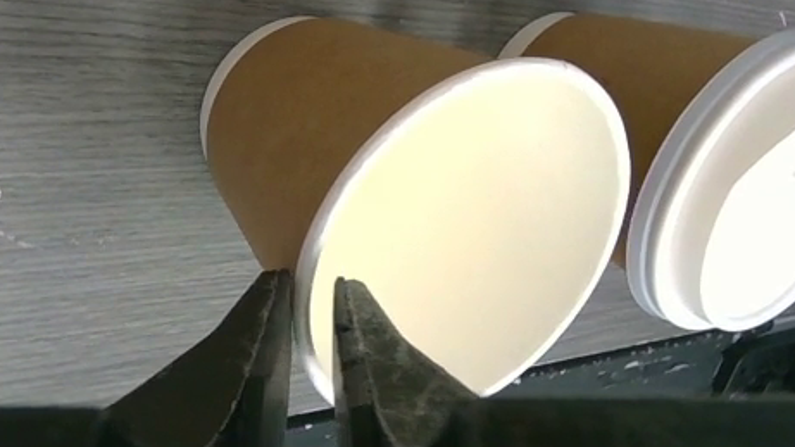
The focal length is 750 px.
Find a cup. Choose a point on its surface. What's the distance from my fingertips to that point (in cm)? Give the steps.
Where the fingertips would meet: at (308, 290), depth: about 14.9 cm
Cup: at (364, 201), depth: about 14.0 cm
Forward = object depth - fingertip depth = 14.0 - 14.9 = -0.9 cm
Right of the fingertips: about 1.1 cm
Down from the fingertips: about -1.8 cm
Straight-line distance = sqrt(forward^2 + right^2 + down^2) = sqrt((-0.9)^2 + 1.1^2 + (-1.8)^2) = 2.3 cm
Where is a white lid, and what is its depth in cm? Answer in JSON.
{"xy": [780, 157], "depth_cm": 18.3}
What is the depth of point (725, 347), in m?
0.449
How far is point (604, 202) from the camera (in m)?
0.175
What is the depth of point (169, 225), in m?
0.227
